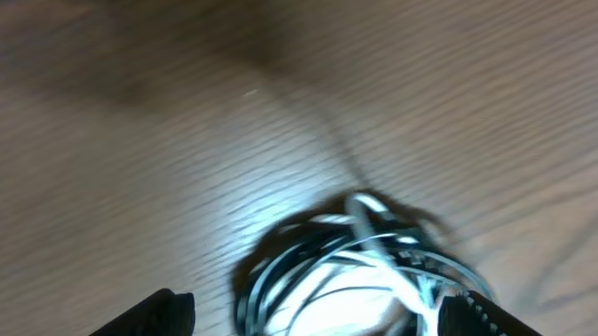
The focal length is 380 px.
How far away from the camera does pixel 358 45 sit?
164 mm

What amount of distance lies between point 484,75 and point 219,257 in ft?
0.49

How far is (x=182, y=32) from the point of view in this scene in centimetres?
15.4

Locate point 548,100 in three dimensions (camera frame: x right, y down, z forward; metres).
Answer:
(0.123, -0.033, 0.182)

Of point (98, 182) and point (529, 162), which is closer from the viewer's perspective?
point (98, 182)

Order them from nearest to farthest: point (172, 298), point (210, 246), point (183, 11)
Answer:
point (172, 298), point (183, 11), point (210, 246)

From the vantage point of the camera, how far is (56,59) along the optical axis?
0.15m

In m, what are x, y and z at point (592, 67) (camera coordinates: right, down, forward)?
(0.145, -0.050, 0.181)

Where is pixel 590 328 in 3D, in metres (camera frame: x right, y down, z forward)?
(0.180, 0.099, 0.222)

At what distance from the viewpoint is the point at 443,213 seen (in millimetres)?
189

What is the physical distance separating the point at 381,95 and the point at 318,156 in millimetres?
39

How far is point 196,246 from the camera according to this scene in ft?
0.58

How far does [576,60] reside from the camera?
0.18 m

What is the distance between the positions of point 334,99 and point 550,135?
115mm

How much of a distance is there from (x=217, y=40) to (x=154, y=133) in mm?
46

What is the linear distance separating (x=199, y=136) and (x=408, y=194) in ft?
0.33

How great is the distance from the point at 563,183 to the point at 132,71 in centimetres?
21.5

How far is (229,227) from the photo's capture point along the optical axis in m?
0.18

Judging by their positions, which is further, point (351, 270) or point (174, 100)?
point (351, 270)

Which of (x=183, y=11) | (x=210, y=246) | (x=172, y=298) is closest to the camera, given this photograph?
(x=172, y=298)

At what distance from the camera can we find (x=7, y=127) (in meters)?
0.15

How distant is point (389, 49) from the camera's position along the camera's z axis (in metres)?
0.17

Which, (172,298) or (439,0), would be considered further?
(439,0)
